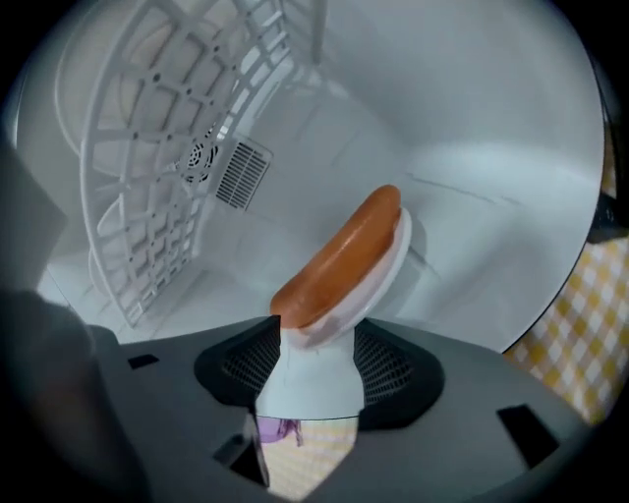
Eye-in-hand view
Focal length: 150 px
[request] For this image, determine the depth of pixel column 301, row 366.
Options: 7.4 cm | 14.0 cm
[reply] 14.0 cm
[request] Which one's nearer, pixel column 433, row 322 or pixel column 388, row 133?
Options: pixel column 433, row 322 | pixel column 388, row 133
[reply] pixel column 433, row 322
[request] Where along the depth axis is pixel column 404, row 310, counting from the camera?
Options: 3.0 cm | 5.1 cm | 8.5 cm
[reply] 8.5 cm
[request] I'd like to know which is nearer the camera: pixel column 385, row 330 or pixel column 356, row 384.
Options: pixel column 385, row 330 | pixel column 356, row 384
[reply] pixel column 385, row 330
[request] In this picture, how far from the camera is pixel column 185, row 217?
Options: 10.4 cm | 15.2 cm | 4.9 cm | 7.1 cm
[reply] 15.2 cm
